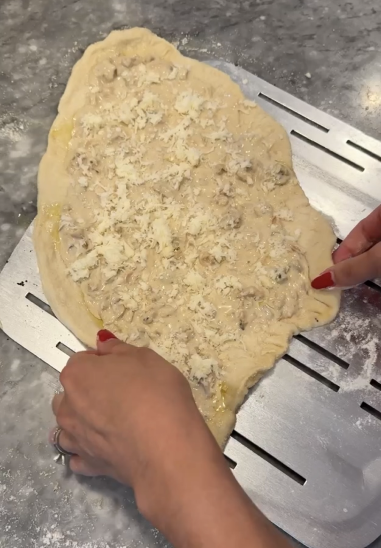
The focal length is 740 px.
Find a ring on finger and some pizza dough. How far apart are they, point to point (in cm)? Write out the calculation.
Ring on finger: pixel (58, 444), depth ≈ 53.1 cm
Pizza dough: pixel (178, 219), depth ≈ 57.2 cm
Difference in the image plane ≈ 18.6 cm
Depth difference = 57.2 − 53.1 = 4.1 cm
Distance = √(difference in the image plane² + depth difference²) = √(18.6² + 4.1²) = 19.0 cm
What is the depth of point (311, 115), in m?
0.63
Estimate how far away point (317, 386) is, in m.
0.56
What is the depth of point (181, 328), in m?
0.55
